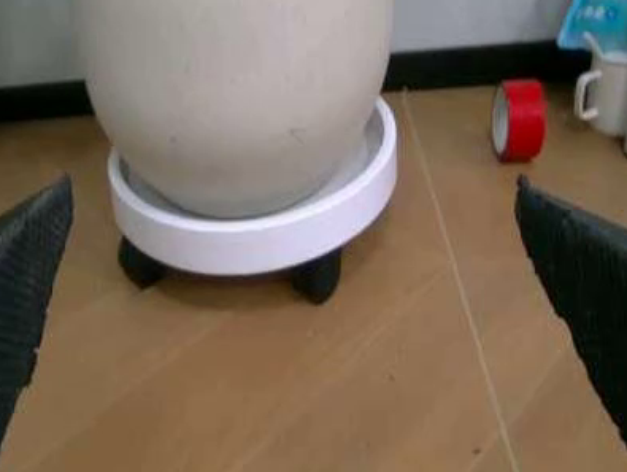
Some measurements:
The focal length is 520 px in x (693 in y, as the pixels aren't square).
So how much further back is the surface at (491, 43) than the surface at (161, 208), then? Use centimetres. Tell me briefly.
43.6 cm more distance.
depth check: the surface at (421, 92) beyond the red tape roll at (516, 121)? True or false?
true
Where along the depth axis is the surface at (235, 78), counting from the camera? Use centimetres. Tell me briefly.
Roughly 47.8 cm from the viewpoint.
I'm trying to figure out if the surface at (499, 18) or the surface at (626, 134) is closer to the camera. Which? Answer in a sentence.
The surface at (626, 134) is nearer the lens.
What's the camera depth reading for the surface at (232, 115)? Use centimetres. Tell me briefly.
Roughly 49.4 cm.
